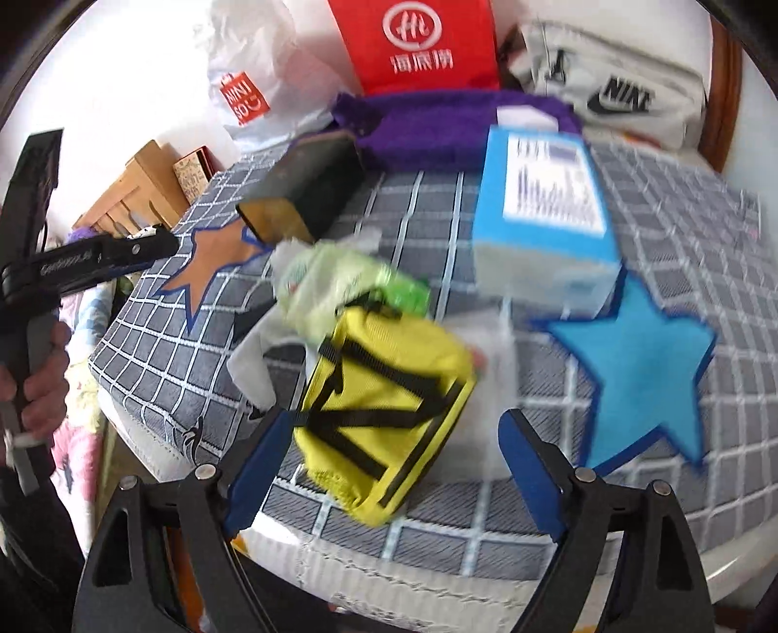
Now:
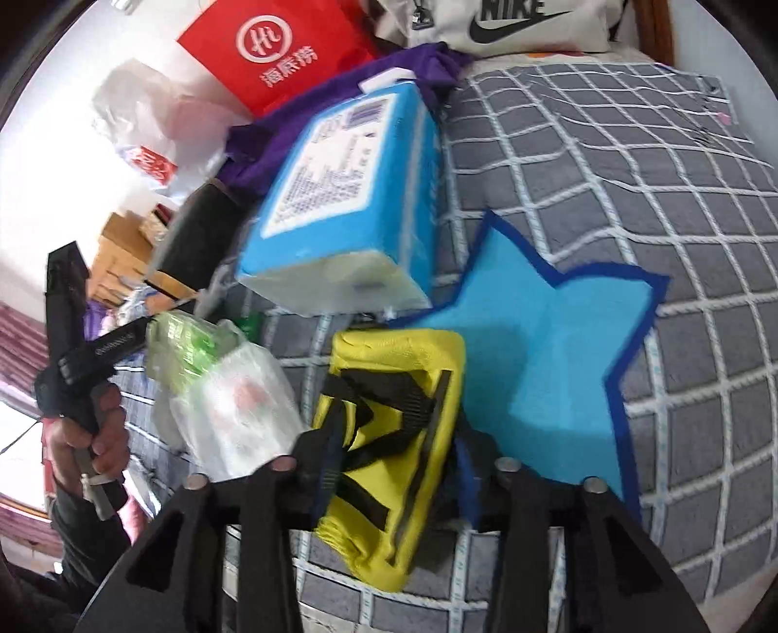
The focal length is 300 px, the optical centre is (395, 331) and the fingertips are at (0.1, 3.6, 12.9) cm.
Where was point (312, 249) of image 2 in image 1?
[566, 247]
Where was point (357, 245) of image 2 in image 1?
[604, 259]
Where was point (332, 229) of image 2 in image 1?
[582, 238]
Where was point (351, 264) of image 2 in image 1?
[586, 269]
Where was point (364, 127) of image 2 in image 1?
[571, 167]
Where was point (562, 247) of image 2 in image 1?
[666, 298]
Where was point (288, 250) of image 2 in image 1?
[541, 238]
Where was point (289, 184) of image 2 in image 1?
[512, 180]
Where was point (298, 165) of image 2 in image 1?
[513, 167]
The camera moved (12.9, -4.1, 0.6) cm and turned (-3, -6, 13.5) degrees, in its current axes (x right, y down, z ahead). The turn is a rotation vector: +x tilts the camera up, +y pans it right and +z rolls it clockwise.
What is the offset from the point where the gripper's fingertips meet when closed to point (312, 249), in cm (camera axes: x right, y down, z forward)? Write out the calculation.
Match in image 1: (566, 247)
Lens distortion: too large to triangulate
Estimated depth ~ 12.0 cm
Right of the camera ~ -3.5 cm
Down from the camera ~ -3.5 cm
Offset = (right, down, depth) - fingertips = (-3.5, -3.5, 12.0) - (0.1, 3.6, 12.9) = (-3.6, -7.1, -0.9) cm
If I closed now, would that point be between the fingertips? no
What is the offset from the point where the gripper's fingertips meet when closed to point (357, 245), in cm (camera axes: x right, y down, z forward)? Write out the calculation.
Match in image 1: (604, 259)
Lens distortion: too large to triangulate
Estimated depth ~ 11.1 cm
Right of the camera ~ -1.5 cm
Down from the camera ~ -3.3 cm
Offset = (right, down, depth) - fingertips = (-1.5, -3.3, 11.1) - (0.1, 3.6, 12.9) = (-1.6, -6.9, -1.8) cm
If I closed now, would that point be between the fingertips? no
